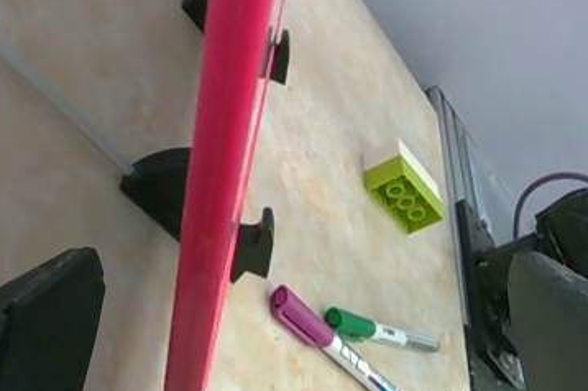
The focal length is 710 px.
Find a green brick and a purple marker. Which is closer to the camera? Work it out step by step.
Green brick: pixel (404, 189), depth: about 52.4 cm
Purple marker: pixel (330, 350), depth: about 35.8 cm
Compare the depths: 35.8 < 52.4
Closer to the camera: purple marker
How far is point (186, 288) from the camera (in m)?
0.094
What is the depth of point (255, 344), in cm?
31.2
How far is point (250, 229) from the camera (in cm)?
30.3
